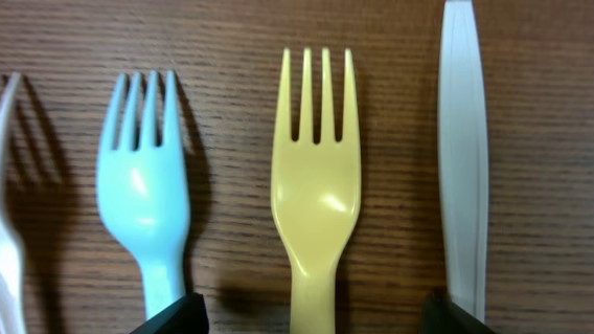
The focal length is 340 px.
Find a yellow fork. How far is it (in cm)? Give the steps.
Location: (315, 178)
Edge pixels: (273, 212), (358, 212)
Span in the image = 358 − 273 = 85 px
Real span ≈ 2.4 cm
Depth = focal length × real span / span in the image = 340 × 2.4 / 85 = 9.6 cm
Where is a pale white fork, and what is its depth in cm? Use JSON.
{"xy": [1, 241], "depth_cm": 9.5}
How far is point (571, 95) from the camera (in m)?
0.098
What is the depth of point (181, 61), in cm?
10.0
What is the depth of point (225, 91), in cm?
10.1
